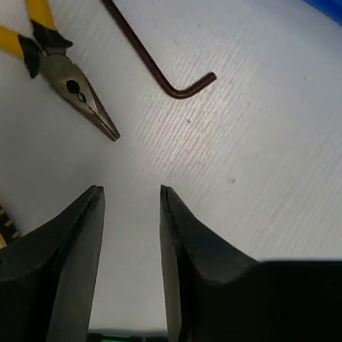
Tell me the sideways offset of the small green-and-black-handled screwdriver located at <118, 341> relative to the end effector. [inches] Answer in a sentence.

For the fingers to line up with the small green-and-black-handled screwdriver located at <118, 341>, the hand should shift 0.5 inches left.

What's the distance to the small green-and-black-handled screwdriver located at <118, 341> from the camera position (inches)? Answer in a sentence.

The small green-and-black-handled screwdriver located at <118, 341> is at a depth of 10.7 inches.

